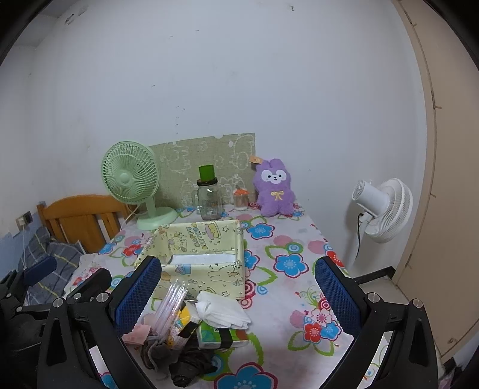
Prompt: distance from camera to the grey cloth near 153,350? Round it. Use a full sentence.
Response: From the lens, the grey cloth near 153,350 is about 0.18 m away.

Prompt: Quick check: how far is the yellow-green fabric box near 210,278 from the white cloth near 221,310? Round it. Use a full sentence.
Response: A straight line from the yellow-green fabric box near 210,278 to the white cloth near 221,310 would be 0.06 m long.

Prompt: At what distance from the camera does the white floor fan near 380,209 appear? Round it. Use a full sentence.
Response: From where the picture was taken, the white floor fan near 380,209 is about 0.58 m away.

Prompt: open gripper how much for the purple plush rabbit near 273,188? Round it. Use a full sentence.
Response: The width across the purple plush rabbit near 273,188 works out to 0.12 m.

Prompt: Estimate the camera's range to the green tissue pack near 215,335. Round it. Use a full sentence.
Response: From where the picture was taken, the green tissue pack near 215,335 is about 0.21 m away.

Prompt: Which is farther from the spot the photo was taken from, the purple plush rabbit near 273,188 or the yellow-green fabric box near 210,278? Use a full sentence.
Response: When the purple plush rabbit near 273,188 and the yellow-green fabric box near 210,278 are compared by camera distance, the farther is the purple plush rabbit.

